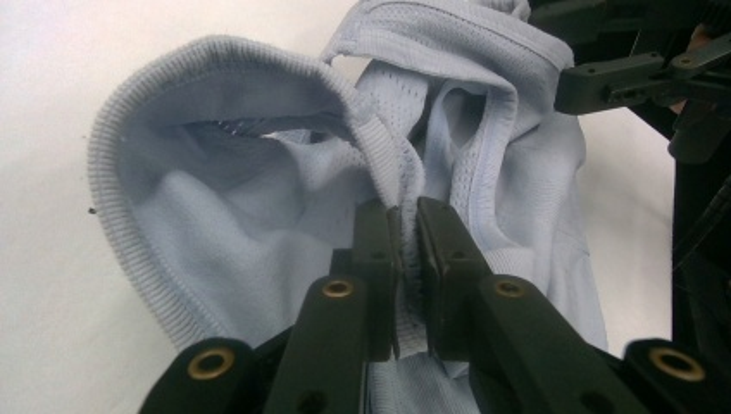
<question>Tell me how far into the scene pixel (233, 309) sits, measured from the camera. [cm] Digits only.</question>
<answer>12</answer>
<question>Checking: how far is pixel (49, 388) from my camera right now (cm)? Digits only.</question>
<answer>12</answer>
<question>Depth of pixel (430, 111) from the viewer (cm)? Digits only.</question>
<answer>18</answer>
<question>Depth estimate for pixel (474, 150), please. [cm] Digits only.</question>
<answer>17</answer>
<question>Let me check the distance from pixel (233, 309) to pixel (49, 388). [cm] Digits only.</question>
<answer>6</answer>
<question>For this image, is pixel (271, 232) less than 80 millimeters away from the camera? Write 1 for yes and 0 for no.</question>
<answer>0</answer>
